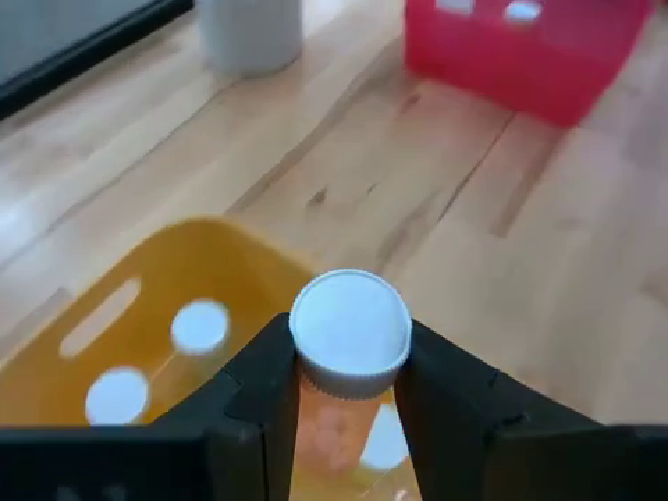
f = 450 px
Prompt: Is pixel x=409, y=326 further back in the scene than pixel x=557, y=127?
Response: No.

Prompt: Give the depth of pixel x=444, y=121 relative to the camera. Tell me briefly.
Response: About 0.392 meters from the camera.

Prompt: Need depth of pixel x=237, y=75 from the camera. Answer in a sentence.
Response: The camera is 0.414 meters from pixel x=237, y=75.

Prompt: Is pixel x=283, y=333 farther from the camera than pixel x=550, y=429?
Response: Yes.

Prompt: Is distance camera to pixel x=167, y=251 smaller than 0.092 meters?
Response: No.

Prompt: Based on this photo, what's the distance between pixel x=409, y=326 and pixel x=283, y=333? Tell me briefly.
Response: Looks like 0.026 meters.

